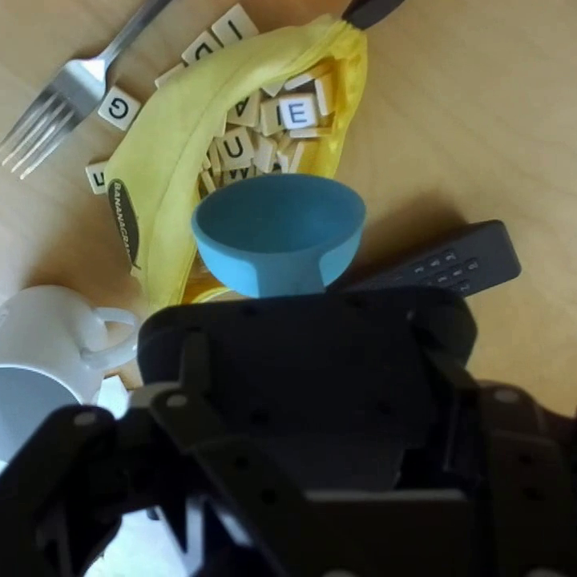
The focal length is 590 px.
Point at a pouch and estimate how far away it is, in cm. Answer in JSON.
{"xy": [166, 152], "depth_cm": 31.0}
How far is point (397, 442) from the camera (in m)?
0.133
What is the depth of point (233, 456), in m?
0.096
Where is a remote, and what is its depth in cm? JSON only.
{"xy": [458, 256], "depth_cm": 35.4}
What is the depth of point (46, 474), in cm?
9.8
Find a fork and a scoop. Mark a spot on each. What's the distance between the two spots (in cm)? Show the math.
Fork: pixel (82, 80), depth ≈ 32.7 cm
Scoop: pixel (278, 216), depth ≈ 22.5 cm
Gap across the image ≈ 13.1 cm
Depth gap = 32.7 - 22.5 = 10.2 cm
Distance = √(gap across the image² + depth gap²) = √(13.1² + 10.2²) = 16.6 cm
